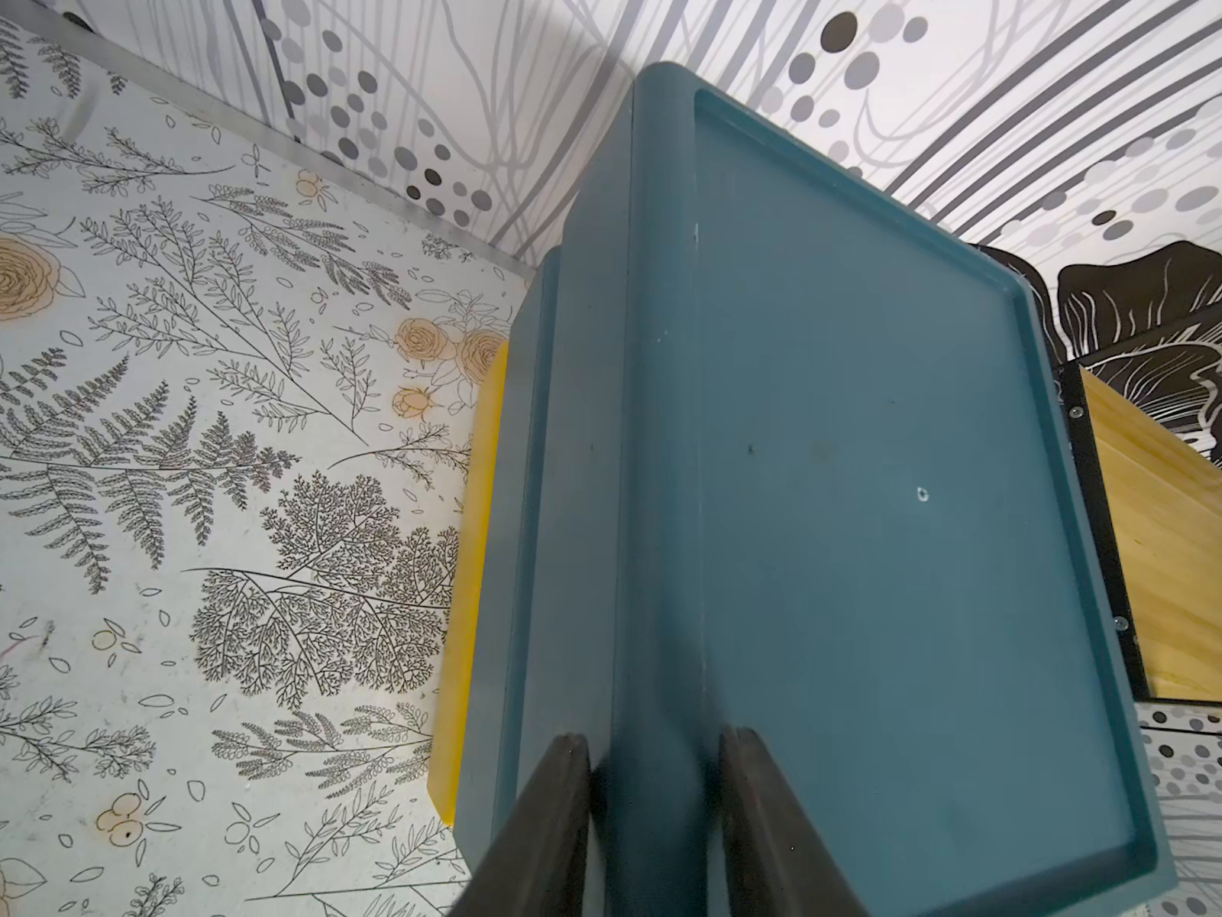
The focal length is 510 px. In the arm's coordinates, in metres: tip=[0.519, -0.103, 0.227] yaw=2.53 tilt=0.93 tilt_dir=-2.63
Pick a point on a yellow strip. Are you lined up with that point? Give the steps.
Yellow strip: at (450, 711)
Spot straight below the gripper: (646, 752)
Offset right in the picture ≈ -0.004 m
Offset up in the picture ≈ -0.005 m (measured parallel to the ground, though from here the point appears above the landing spot)
Picture right, in the arm's axes = (cos(yaw), sin(yaw)) = (cos(2.53), sin(2.53)) = (-0.819, 0.574)
Picture up, in the arm's axes = (-sin(yaw), cos(yaw)) = (-0.574, -0.819)
Move = offset right × picture right + offset up × picture up = -0.004 × (-0.819, 0.574) + (-0.005) × (-0.574, -0.819) = (0.006, 0.002) m
Goal = tip + move = (0.519, -0.103) + (0.006, 0.002) = (0.525, -0.101) m
Length of the move = √(0.006² + 0.002²) = 0.006 m
Lined up (within 0.02 m)? 0.006 < 0.02, so yes
